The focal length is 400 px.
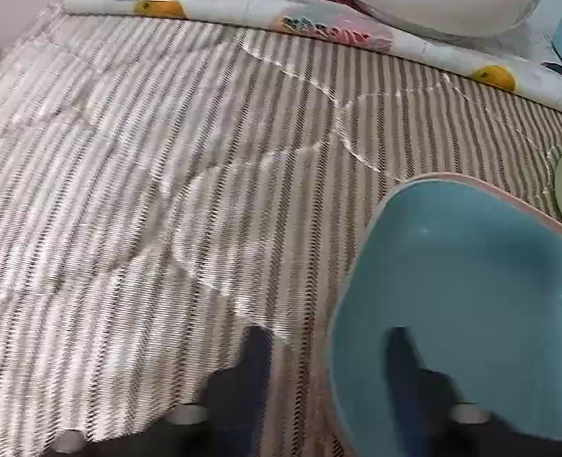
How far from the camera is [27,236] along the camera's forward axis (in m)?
0.164

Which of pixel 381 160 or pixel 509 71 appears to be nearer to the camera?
pixel 381 160

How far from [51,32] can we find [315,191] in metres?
0.238

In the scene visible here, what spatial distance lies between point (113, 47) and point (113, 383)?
0.211 metres

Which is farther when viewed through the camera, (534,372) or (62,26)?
(62,26)

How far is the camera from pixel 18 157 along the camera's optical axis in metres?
0.185

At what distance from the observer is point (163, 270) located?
165 millimetres

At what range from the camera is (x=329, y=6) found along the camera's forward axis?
253 millimetres

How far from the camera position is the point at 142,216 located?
17.6 cm

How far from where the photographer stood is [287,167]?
19.9 centimetres

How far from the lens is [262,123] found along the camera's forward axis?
8.36 inches

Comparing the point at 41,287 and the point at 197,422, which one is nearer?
the point at 197,422

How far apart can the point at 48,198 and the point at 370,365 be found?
0.542 ft

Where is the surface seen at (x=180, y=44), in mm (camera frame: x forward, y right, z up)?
(242, -69, 121)

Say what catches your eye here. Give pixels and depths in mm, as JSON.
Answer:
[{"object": "blue square plate", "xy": [484, 312], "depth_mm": 160}, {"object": "pink plate", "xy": [470, 186], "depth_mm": 162}]

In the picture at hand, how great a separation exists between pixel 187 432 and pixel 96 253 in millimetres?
114

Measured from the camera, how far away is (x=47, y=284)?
15.4 cm

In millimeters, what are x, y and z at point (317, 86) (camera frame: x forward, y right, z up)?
(234, 21, 86)
